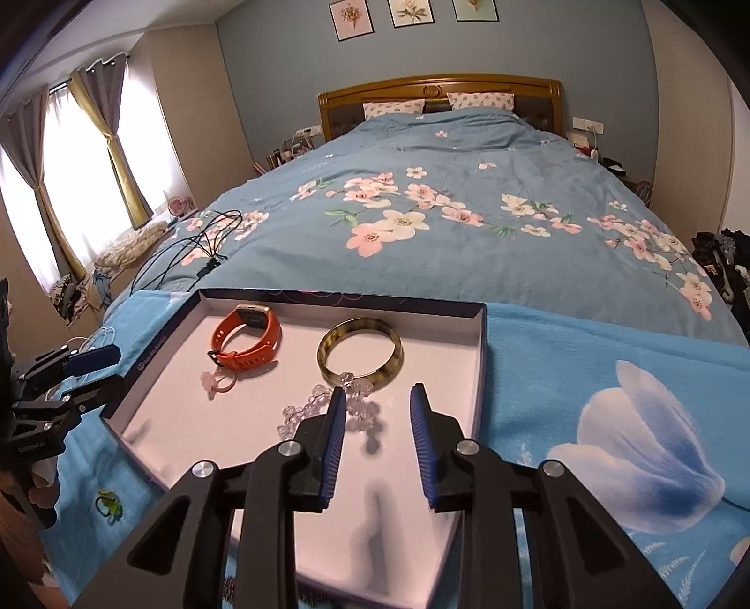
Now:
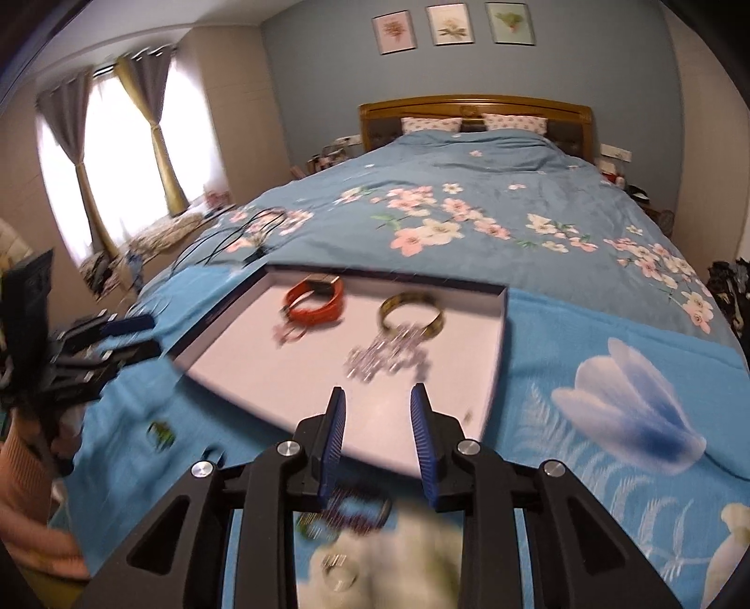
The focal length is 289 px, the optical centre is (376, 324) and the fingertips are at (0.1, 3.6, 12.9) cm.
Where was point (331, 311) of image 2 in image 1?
[263, 352]
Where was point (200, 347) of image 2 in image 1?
[135, 401]
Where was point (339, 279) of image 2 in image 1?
[270, 309]
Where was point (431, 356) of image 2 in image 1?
[384, 414]
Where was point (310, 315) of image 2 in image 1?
[239, 359]
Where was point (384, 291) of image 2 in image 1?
[327, 317]
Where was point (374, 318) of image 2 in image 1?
[316, 357]
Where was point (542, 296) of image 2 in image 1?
[531, 310]
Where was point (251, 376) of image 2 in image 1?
[182, 441]
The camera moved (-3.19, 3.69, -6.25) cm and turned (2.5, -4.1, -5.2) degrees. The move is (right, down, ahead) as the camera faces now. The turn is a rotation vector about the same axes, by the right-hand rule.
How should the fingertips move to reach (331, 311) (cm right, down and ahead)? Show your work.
Match in image 1: (263, 352)
Lens distortion: too large to triangulate
Depth by eye: about 28.2 cm
Right of the camera = (x - centre x) * depth / focal length = (331 - 376) * 28.2 / 289 = -4.4 cm
Down from the camera = (y - centre y) * depth / focal length = (311 - 324) * 28.2 / 289 = -1.3 cm
Offset = (right, down, depth) - fingertips = (-4.4, -1.3, 28.2) - (0.1, 3.6, 12.9) = (-4.5, -4.9, 15.3) cm
Would the fingertips close on that exact spot? no
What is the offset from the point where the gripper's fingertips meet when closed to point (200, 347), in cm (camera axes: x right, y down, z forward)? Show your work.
Match in image 1: (135, 401)
Lens distortion: too large to triangulate
Depth by eye: about 28.1 cm
Right of the camera: about -19.9 cm
Down from the camera: about 2.6 cm
Offset = (right, down, depth) - fingertips = (-19.9, 2.6, 28.1) - (0.1, 3.6, 12.9) = (-20.0, -1.0, 15.2) cm
Would the fingertips close on that exact spot? no
